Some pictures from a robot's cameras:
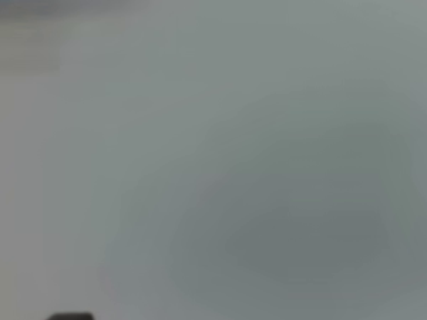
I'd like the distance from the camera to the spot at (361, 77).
19.6 inches

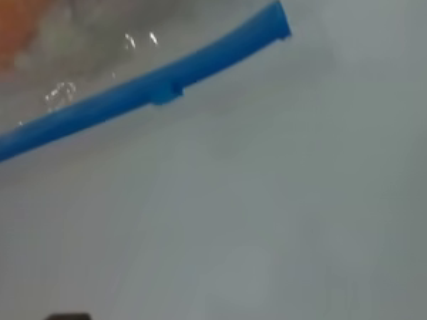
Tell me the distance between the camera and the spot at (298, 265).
12.7 inches

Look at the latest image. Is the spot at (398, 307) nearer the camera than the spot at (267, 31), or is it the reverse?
The spot at (267, 31)

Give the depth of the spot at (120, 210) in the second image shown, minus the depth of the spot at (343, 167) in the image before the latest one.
-2.5 inches

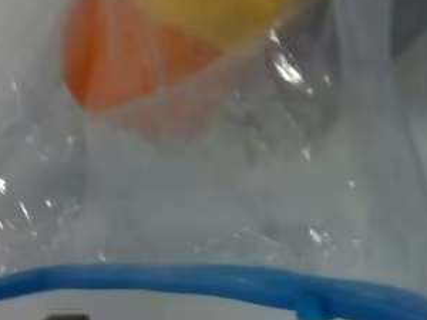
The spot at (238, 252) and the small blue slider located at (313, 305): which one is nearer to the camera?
The small blue slider located at (313, 305)

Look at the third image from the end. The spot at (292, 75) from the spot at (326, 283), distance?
5.6 inches

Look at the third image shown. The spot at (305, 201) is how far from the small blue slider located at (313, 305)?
5.1 inches

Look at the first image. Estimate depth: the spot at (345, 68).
19.8 inches

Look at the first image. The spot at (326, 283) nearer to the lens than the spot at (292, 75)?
Yes

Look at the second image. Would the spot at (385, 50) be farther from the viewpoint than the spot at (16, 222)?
No

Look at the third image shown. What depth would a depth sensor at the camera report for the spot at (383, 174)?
11.3 inches

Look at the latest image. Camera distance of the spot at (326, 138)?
12.2 inches

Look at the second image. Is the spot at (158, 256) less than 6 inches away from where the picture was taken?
No

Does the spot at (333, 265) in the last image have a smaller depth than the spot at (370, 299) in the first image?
Yes

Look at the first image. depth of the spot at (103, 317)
16.3 inches

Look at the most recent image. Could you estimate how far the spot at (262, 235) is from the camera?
13.1 inches

